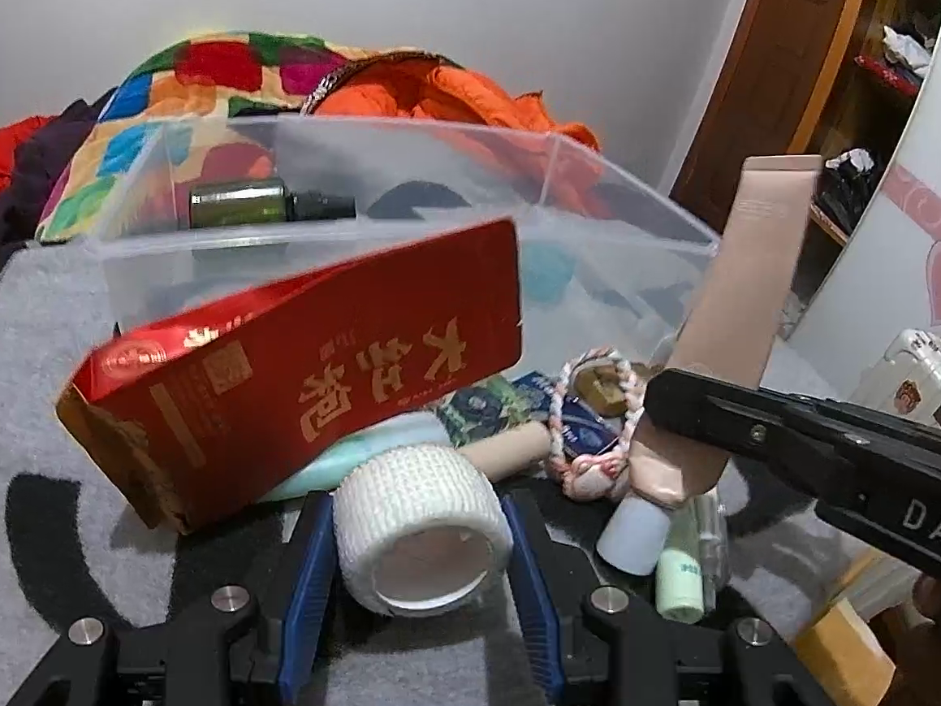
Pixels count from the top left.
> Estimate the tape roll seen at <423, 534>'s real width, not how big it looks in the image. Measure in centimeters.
The breadth of the tape roll seen at <423, 534> is about 3.6 cm.
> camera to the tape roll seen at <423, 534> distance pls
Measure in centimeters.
Looking through the camera, the tape roll seen at <423, 534> is about 10.2 cm away.
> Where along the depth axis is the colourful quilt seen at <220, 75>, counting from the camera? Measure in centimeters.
In camera coordinates, the colourful quilt seen at <220, 75> has a depth of 65.0 cm.
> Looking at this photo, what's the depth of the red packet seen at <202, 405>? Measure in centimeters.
In camera coordinates, the red packet seen at <202, 405> has a depth of 11.3 cm.
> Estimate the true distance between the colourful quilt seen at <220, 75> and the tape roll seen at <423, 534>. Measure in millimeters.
The direct distance between the colourful quilt seen at <220, 75> and the tape roll seen at <423, 534> works out to 823 mm.
